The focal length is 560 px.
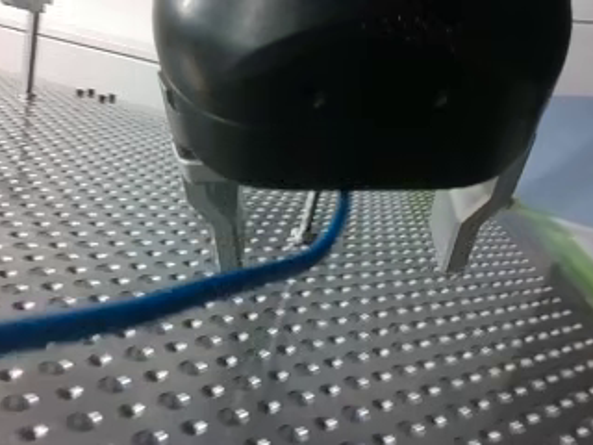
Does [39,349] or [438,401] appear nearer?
[39,349]

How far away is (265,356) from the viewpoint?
0.219m

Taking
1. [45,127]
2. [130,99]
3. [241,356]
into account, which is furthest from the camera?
[130,99]

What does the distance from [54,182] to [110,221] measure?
72 millimetres

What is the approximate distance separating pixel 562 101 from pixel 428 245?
2.808 feet

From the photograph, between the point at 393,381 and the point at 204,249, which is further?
the point at 204,249

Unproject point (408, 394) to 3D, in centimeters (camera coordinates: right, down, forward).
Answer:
(4.3, 6.6, 21.6)

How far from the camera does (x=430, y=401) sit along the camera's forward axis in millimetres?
214

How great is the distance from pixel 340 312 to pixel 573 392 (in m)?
0.110

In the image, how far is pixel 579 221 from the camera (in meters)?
0.865

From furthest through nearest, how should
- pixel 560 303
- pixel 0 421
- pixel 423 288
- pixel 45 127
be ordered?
pixel 45 127 > pixel 560 303 > pixel 423 288 > pixel 0 421

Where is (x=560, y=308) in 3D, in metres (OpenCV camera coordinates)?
(0.167, 0.055, 0.355)

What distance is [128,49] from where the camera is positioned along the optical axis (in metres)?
1.220

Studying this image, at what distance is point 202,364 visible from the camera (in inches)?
7.96

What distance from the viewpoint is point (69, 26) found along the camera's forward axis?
4.464 ft

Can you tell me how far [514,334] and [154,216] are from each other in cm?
21.8

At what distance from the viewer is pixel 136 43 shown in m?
1.319

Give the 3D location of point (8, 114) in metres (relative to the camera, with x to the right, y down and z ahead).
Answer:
(-0.264, -0.099, 0.522)

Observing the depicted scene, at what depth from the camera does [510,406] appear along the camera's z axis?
225mm

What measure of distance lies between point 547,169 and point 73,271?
89.6 centimetres

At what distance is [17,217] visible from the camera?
29.2 cm

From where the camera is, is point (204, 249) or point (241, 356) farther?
point (204, 249)

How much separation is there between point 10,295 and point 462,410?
0.589 feet
